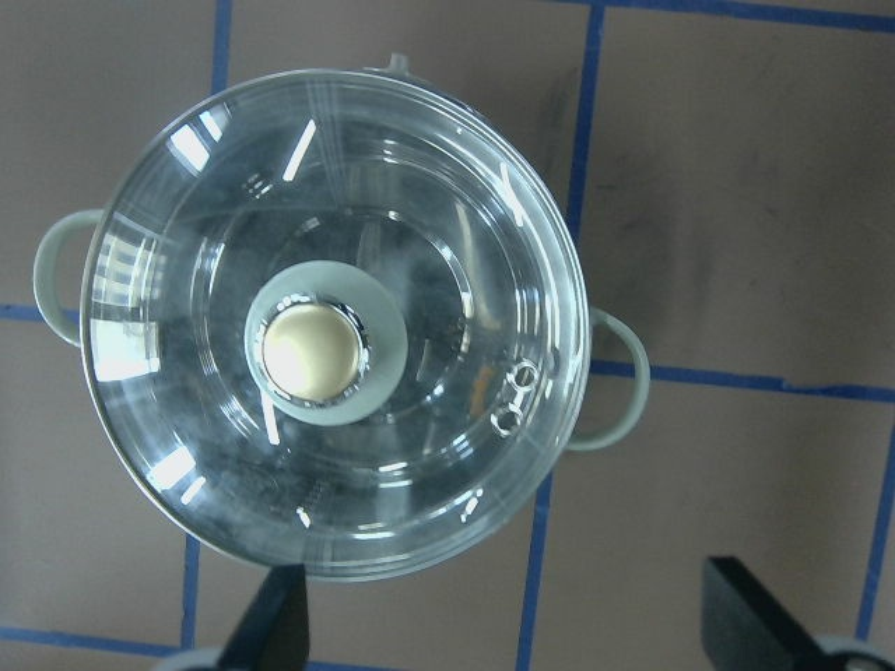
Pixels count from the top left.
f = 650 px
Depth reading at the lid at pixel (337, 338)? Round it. ~10 inches
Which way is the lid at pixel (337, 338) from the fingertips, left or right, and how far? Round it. 2 inches to the left
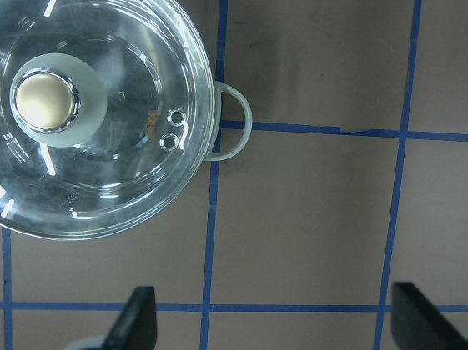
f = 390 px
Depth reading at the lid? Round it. ~11 inches
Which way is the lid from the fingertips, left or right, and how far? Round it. 5 inches to the left
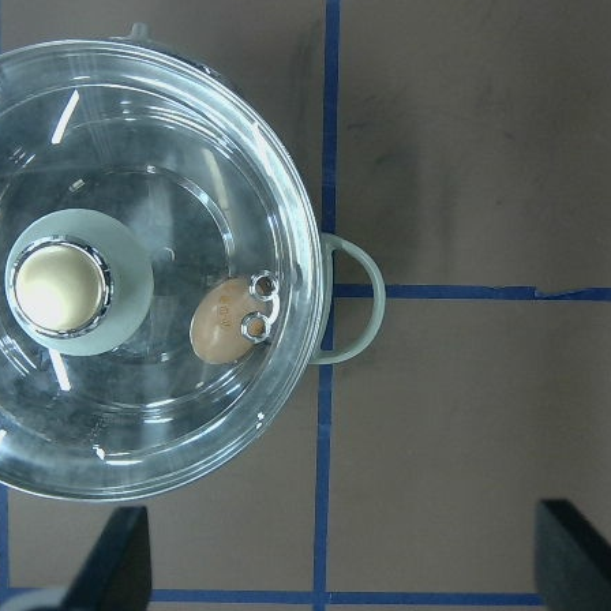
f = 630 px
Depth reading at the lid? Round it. ~11 inches
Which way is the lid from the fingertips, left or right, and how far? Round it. 4 inches to the left
